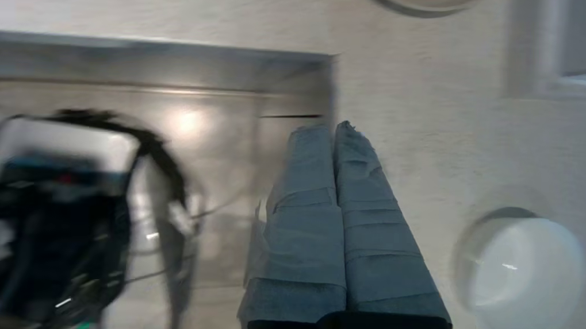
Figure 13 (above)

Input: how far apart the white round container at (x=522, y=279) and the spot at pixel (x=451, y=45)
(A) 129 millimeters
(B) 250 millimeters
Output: (B) 250 millimeters
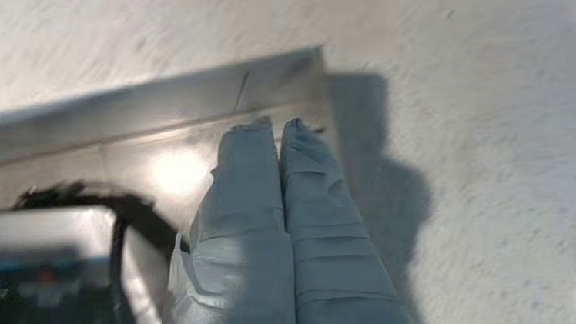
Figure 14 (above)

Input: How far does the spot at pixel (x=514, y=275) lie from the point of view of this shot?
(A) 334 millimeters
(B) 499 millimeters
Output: (A) 334 millimeters
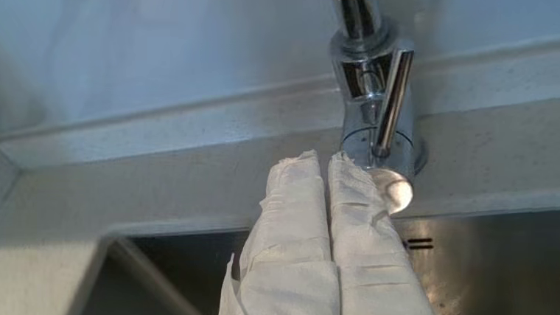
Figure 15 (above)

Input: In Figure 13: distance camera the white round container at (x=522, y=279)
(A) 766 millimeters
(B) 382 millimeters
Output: (B) 382 millimeters
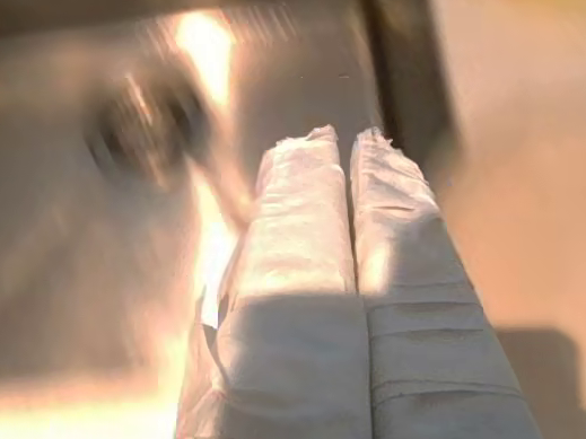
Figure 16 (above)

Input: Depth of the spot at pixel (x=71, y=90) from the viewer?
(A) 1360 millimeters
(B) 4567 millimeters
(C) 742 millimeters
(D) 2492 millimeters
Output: (C) 742 millimeters
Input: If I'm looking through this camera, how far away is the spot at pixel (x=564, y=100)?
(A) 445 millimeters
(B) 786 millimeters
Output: (A) 445 millimeters
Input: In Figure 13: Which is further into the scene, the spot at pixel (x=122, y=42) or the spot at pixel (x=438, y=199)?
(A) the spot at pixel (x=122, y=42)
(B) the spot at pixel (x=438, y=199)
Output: (B) the spot at pixel (x=438, y=199)
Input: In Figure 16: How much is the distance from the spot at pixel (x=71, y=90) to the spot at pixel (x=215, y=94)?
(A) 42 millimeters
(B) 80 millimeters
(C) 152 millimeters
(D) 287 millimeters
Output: (C) 152 millimeters
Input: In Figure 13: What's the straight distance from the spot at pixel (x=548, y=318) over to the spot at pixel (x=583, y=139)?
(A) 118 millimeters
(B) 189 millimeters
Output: (B) 189 millimeters
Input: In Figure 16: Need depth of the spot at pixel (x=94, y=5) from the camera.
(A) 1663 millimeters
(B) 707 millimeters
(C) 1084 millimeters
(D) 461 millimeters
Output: (B) 707 millimeters
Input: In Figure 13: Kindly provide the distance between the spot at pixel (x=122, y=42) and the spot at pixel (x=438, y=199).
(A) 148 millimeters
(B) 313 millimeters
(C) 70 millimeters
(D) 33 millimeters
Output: (B) 313 millimeters
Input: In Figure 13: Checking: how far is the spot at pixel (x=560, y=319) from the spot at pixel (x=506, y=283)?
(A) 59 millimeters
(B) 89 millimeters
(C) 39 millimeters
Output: (A) 59 millimeters
